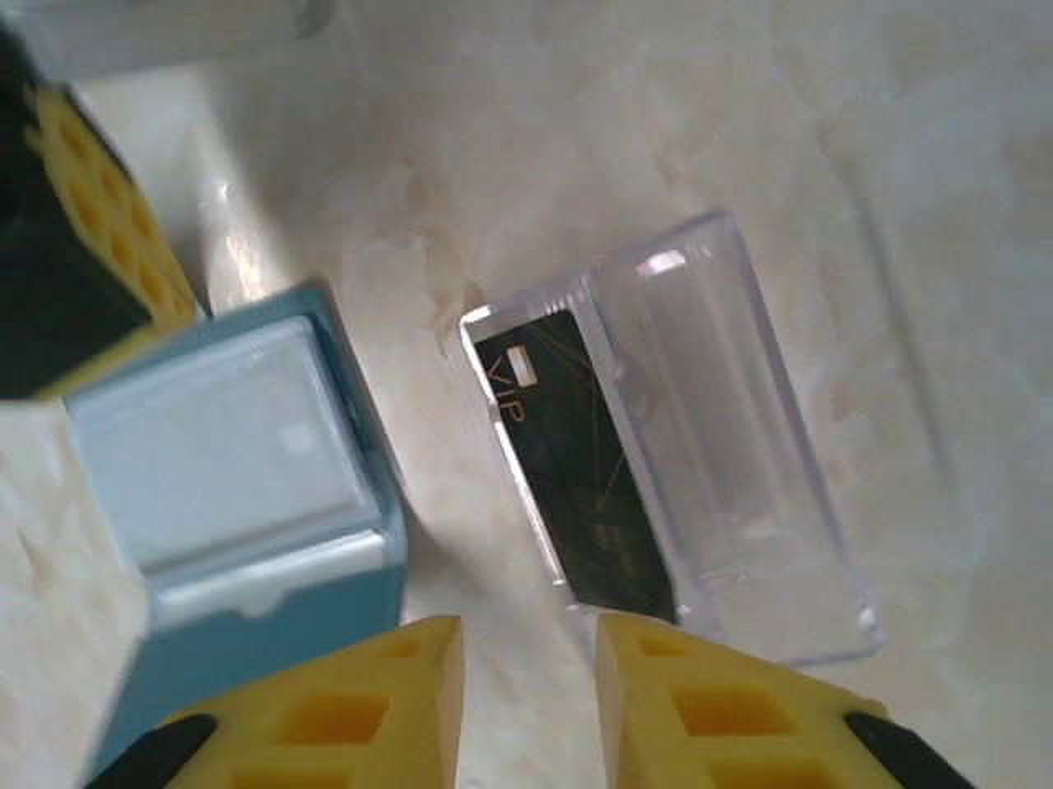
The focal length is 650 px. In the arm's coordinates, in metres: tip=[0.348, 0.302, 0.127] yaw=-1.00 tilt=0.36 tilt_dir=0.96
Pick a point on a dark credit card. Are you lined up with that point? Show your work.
Dark credit card: at (556, 419)
Going straight down, the gripper lands at: (570, 494)
Offset right in the image ≈ -0.004 m
Offset up in the image ≈ 0.020 m
Image right, in the arm's axes = (cos(yaw), sin(yaw)) = (cos(-1.00), sin(-1.00)) = (0.540, -0.841)
Image up, in the arm's axes = (-sin(yaw), cos(yaw)) = (0.841, 0.540)
Move = offset right * image right + offset up * image up = -0.004 * (0.540, -0.841) + 0.020 * (0.841, 0.540) = (0.015, 0.014) m
Target = tip + move = (0.348, 0.302) + (0.015, 0.014) = (0.363, 0.316) m
Length of the move = sqrt(0.015^2 + 0.014^2) = 0.021 m
Lined up (within 0.02 m)? 0.021 >= 0.02, so no
